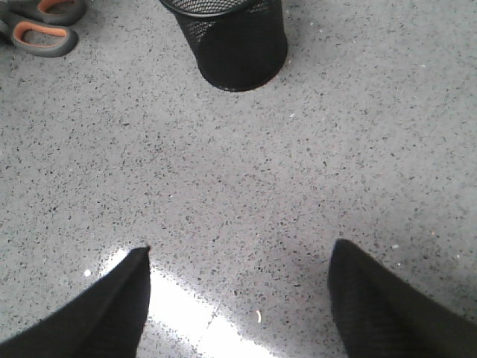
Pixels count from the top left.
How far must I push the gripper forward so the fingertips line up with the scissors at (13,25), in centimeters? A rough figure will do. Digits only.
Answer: 31
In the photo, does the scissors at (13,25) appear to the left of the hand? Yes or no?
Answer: yes
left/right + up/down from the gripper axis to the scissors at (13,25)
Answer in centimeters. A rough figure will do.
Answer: 23 left / 8 up
